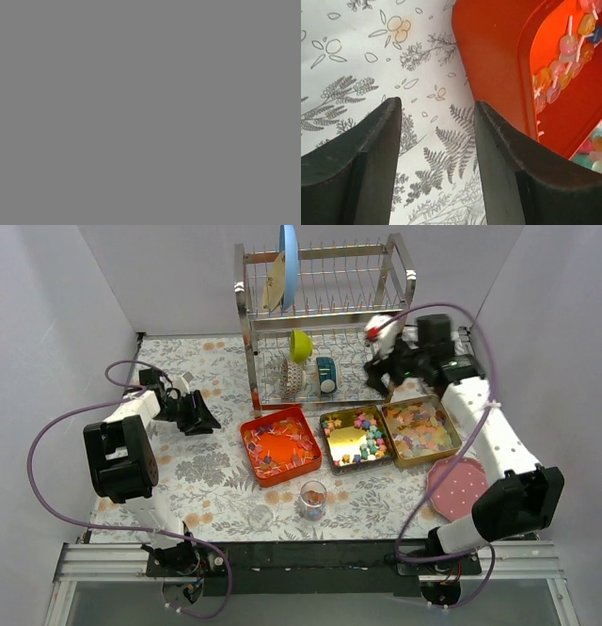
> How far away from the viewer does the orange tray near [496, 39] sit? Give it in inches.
It's roughly 7.7 inches from the lens.
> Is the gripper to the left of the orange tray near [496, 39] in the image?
yep
